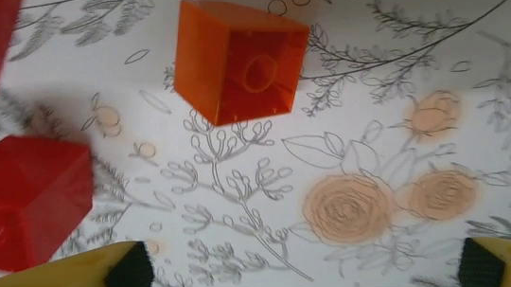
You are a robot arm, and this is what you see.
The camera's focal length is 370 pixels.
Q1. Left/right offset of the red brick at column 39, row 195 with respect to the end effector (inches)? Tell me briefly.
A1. 3.5 inches to the left, approximately.

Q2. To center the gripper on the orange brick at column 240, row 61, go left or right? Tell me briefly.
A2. I'd say left.

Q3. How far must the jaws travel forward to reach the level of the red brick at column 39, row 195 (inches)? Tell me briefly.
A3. Still 1.2 inches.

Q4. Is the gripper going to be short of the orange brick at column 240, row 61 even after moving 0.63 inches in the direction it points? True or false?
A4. True

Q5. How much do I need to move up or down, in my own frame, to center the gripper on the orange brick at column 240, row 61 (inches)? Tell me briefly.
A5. Shift 1.6 inches up to line up.

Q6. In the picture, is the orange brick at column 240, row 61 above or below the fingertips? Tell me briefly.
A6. In the picture, the orange brick at column 240, row 61 is above the fingertips.

